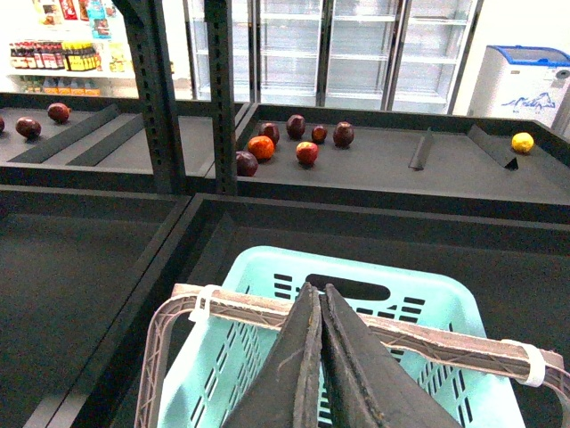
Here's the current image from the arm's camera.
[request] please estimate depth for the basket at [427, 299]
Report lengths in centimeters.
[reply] ~43 cm.
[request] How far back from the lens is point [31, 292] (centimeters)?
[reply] ~67 cm.
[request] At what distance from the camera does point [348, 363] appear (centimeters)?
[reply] ~7 cm.
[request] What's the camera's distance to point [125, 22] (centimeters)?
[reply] ~66 cm.
